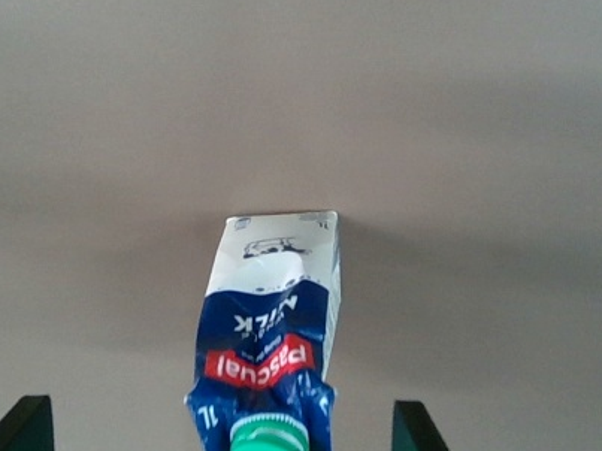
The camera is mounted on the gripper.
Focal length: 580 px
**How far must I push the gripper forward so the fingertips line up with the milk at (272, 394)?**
~59 millimetres.

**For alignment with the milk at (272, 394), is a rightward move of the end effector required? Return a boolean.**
True

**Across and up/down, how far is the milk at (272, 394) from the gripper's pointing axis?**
Right: 14 millimetres, down: 22 millimetres.

